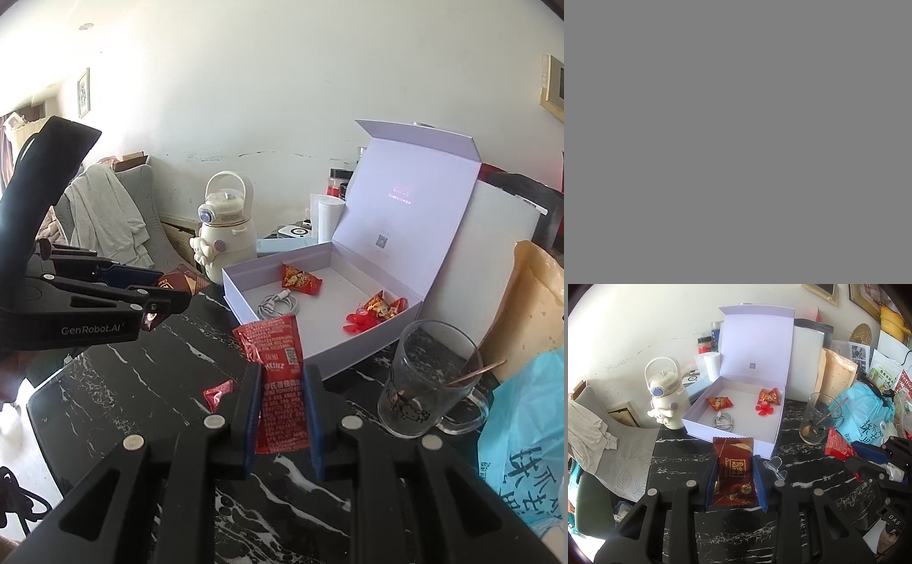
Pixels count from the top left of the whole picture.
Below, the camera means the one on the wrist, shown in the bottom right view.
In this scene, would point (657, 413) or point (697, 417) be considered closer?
point (657, 413)

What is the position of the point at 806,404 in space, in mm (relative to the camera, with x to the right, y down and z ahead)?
(240, -61, 401)

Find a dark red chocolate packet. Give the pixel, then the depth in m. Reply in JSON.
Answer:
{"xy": [735, 467], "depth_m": 0.107}

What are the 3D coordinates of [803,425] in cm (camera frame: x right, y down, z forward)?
(16.3, 0.8, 28.6)

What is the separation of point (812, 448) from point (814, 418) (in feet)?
0.307

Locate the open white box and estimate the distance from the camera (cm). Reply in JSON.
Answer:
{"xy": [747, 415], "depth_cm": 37.2}

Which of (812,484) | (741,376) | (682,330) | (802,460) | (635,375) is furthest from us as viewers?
(635,375)

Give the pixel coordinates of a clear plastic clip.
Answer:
(775, 467)

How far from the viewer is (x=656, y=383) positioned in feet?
0.788

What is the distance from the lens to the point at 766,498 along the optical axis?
6.4 centimetres

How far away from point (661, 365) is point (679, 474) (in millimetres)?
548

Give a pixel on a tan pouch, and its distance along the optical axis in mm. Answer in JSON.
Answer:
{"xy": [836, 374], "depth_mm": 293}

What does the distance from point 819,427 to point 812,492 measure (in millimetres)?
226

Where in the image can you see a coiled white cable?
(723, 421)

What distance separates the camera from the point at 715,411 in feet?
1.275

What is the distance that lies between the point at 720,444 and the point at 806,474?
0.762ft

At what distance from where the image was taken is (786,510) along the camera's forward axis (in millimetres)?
50

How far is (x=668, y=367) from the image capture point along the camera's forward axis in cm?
55.9

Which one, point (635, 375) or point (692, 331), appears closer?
point (692, 331)

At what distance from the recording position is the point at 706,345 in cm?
46.0

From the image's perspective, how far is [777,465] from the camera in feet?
0.861

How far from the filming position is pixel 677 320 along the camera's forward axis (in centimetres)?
40.1

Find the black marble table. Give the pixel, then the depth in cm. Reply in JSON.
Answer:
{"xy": [680, 456], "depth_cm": 29.3}
